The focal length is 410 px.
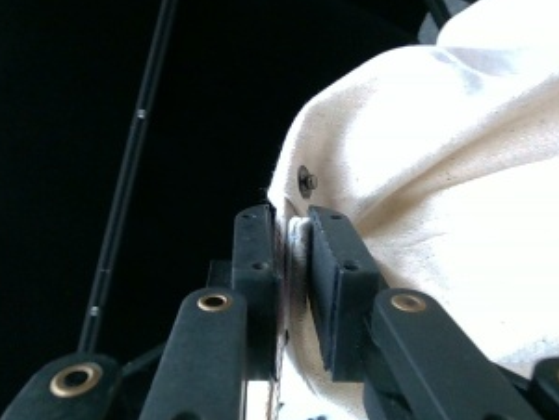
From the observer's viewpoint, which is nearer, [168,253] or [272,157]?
[168,253]

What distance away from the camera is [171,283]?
45.88 inches

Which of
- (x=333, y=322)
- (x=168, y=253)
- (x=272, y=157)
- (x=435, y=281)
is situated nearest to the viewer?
(x=333, y=322)

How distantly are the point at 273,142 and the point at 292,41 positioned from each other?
0.33 metres

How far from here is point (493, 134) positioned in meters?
0.15

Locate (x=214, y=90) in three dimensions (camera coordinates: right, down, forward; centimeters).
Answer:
(-19.6, -35.9, 120.3)

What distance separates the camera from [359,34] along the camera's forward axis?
4.601ft

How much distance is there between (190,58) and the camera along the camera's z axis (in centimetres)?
117.3

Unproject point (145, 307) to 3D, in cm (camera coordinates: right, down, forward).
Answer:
(-38.6, 28.1, 113.7)

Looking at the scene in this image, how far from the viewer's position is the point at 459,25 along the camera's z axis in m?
0.54

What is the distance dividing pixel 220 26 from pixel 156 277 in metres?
0.77

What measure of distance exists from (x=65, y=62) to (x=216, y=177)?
1.667ft

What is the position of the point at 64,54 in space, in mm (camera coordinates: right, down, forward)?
(-571, -411, 1032)

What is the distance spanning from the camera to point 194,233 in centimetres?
118.6

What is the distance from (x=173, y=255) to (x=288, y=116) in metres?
0.56

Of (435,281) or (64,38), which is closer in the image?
(435,281)

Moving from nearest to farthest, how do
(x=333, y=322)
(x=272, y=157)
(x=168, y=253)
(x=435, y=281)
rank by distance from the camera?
(x=333, y=322)
(x=435, y=281)
(x=168, y=253)
(x=272, y=157)

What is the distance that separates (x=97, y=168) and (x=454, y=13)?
1271 mm

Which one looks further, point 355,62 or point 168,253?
point 355,62

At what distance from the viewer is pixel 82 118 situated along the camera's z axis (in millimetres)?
1054

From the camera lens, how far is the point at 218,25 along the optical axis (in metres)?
1.21

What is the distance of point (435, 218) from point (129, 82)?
1110 mm

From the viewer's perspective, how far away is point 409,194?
0.16 meters
